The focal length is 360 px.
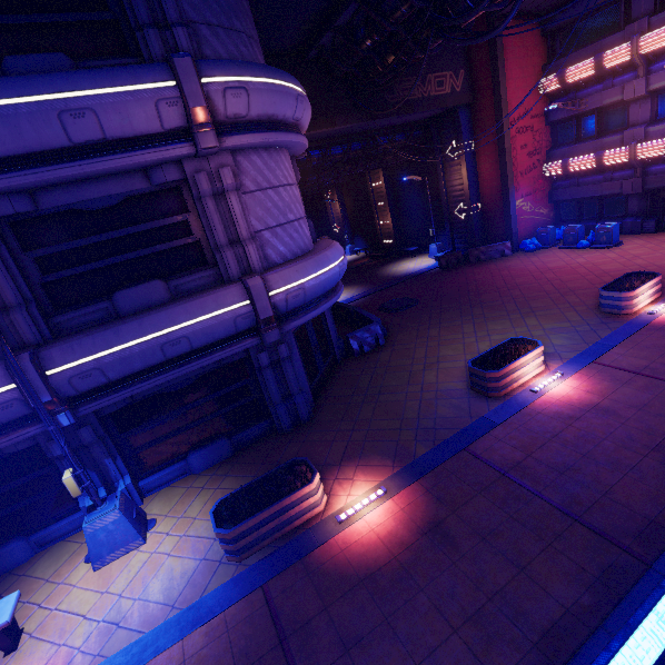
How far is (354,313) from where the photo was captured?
17349 millimetres

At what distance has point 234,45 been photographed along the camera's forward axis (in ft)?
28.1

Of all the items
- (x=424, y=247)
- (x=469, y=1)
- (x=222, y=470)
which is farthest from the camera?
(x=424, y=247)

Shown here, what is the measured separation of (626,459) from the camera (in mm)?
6972

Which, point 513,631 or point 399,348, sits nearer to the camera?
point 513,631

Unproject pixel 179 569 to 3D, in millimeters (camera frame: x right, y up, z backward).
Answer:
(-3051, -4722, -7179)

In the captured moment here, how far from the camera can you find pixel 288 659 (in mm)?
5313

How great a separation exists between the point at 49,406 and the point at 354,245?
3358 centimetres

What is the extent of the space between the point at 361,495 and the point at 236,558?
8.99 feet

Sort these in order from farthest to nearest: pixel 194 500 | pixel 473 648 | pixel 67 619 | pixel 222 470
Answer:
1. pixel 222 470
2. pixel 194 500
3. pixel 67 619
4. pixel 473 648

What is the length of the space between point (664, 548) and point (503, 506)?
220cm

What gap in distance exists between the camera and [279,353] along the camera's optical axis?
10006mm

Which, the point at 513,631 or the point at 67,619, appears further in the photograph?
the point at 67,619

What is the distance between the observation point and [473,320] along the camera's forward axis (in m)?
14.7

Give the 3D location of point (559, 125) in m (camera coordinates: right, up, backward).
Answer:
(14.06, 12.85, -21.82)

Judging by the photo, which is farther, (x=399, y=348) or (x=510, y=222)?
(x=510, y=222)

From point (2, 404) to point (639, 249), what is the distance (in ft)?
80.7

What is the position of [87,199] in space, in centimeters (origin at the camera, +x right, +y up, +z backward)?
(-537, 292, -769)

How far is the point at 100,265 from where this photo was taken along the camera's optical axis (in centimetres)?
810

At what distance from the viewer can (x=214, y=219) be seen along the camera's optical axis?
28.4ft

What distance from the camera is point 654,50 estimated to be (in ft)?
54.3

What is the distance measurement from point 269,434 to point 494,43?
2279cm

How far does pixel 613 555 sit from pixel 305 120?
11786mm
